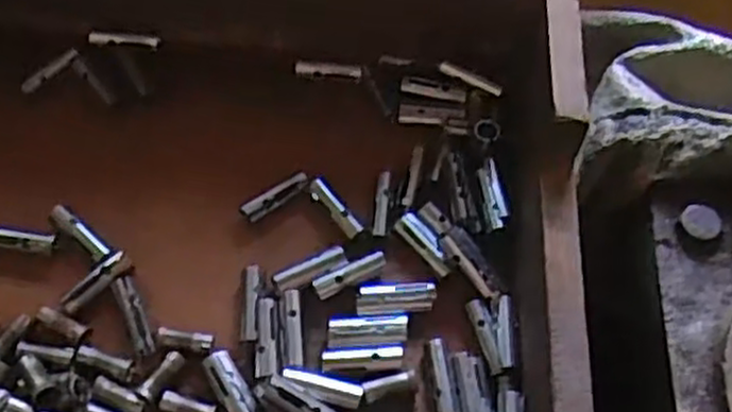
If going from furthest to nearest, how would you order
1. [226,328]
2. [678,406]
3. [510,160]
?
[510,160] > [226,328] > [678,406]

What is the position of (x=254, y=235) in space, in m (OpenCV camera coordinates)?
(-0.057, 0.015, 0.420)

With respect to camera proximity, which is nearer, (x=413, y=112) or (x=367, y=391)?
(x=367, y=391)

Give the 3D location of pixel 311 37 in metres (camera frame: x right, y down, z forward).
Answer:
(-0.030, -0.094, 0.462)

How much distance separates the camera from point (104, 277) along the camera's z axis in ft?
1.268

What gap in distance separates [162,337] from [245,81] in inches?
6.03

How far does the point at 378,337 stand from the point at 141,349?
0.353 feet

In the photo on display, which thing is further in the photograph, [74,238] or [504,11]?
[504,11]

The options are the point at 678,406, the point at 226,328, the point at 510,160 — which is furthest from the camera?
the point at 510,160

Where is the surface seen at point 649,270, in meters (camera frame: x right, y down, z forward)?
(0.135, 0.031, 0.389)

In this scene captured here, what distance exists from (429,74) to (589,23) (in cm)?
9.7

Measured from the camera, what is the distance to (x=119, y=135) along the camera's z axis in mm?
432

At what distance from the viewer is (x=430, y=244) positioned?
406 mm

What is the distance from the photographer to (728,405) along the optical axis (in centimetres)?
34.2

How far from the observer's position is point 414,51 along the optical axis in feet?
1.509

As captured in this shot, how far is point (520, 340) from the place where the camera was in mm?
385

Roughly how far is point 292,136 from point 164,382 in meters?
0.149

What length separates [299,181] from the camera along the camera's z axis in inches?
16.43

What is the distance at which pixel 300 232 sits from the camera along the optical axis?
418mm

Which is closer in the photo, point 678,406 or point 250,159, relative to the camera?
point 678,406

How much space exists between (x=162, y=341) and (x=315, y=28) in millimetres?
194

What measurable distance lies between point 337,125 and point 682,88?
0.598 ft

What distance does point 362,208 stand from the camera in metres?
0.429
